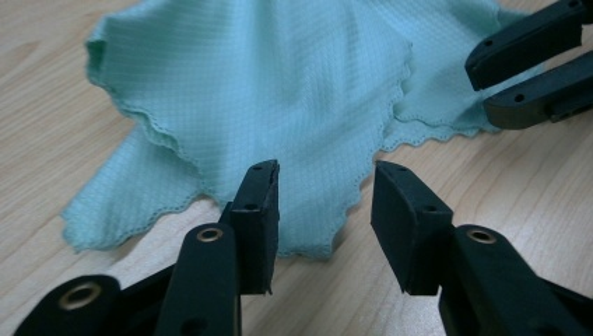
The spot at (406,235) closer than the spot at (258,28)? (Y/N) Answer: Y.
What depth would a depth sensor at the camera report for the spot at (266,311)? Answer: Approximately 0.109 metres.
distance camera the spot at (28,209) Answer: The camera is 0.122 metres from the spot at (28,209).
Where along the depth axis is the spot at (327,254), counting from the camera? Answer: About 0.117 metres.
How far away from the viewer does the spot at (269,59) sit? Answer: Around 0.140 metres.
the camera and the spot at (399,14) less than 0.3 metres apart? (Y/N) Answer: Y.
